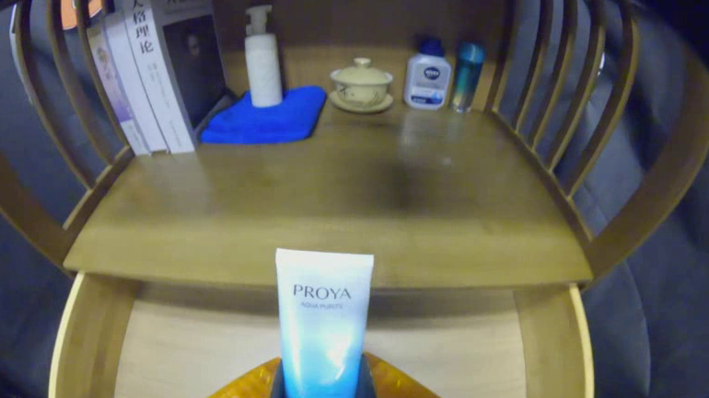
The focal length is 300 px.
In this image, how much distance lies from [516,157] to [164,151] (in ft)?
1.499

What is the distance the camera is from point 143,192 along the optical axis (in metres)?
0.266

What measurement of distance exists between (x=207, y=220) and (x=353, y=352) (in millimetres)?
192

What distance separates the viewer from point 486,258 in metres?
0.222

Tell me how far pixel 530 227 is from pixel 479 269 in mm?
89

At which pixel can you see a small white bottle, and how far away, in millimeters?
[428,78], 385 millimeters

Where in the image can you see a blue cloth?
(269, 117)

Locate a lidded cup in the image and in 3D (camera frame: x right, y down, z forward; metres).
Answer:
(360, 82), at (0.011, -0.174, 0.355)

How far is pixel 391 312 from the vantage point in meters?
0.298

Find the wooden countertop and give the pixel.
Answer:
(336, 203)

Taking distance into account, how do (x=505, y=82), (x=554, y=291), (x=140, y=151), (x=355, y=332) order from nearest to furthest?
(x=355, y=332)
(x=554, y=291)
(x=140, y=151)
(x=505, y=82)

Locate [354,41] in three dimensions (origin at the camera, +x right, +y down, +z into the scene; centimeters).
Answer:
(0.7, -26.5, 37.1)

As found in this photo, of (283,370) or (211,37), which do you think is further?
(211,37)

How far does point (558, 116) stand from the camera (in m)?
0.271

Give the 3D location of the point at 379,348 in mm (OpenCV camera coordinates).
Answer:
(29, 172, 265)

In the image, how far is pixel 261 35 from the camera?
323mm

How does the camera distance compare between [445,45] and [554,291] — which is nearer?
[554,291]

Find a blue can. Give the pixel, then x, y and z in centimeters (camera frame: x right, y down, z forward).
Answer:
[467, 74], at (17.4, -22.5, 39.3)

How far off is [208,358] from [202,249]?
0.493 feet

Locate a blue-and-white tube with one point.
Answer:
(321, 349)

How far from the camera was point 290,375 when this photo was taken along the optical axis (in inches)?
4.07

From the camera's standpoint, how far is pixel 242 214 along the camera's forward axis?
0.246 m

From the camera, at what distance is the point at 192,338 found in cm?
25.5
